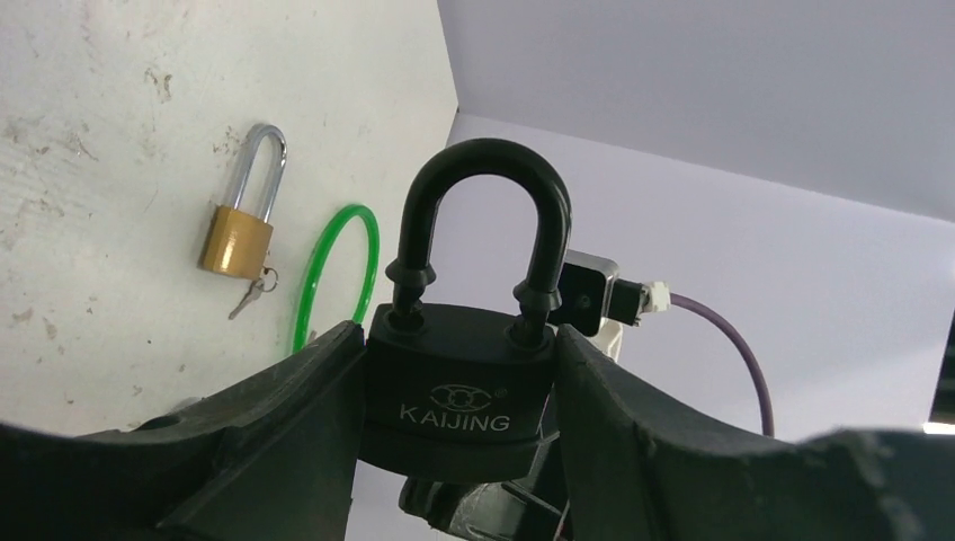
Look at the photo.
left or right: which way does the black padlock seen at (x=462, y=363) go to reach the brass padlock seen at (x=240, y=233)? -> Left
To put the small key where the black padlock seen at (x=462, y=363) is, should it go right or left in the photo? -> Right
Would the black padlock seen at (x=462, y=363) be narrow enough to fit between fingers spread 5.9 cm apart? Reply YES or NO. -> YES
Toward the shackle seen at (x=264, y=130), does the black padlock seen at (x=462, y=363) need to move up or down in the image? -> Up
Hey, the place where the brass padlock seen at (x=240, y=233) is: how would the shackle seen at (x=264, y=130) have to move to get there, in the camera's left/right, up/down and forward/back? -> Left by 1.4 cm, down by 7.5 cm, back by 0.7 cm
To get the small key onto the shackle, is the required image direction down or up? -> Up
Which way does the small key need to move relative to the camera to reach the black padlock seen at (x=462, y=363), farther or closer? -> Closer
